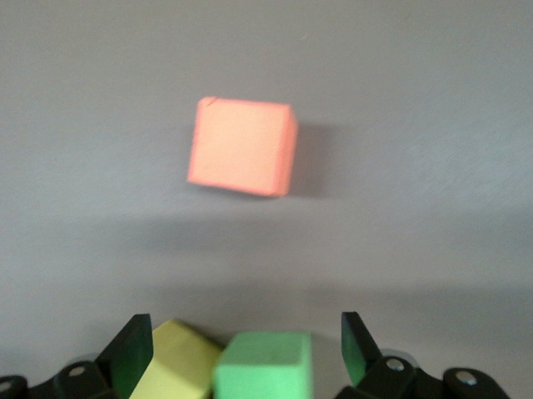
If a cloth were dragged sideways across the view toward the right, which would be the final one it met, the green block at column 263, row 365 or the lime-yellow block at column 178, row 371? -> the green block
If the green block at column 263, row 365 were nudged slightly leftward in the image, would it get farther sideways from the lime-yellow block at column 178, row 371? -> no
Rotate this image 180 degrees: would the lime-yellow block at column 178, row 371 then appear lower than the orange block at column 245, row 139? -> no
